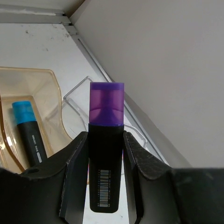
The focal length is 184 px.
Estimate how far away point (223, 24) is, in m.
0.363
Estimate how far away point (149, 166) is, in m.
0.078
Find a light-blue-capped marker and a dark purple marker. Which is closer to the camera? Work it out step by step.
Light-blue-capped marker: at (27, 131), depth ≈ 23.9 cm
Dark purple marker: at (107, 112), depth ≈ 13.5 cm
Compare the depths: 13.5 < 23.9
Closer: dark purple marker
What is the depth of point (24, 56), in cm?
30.9
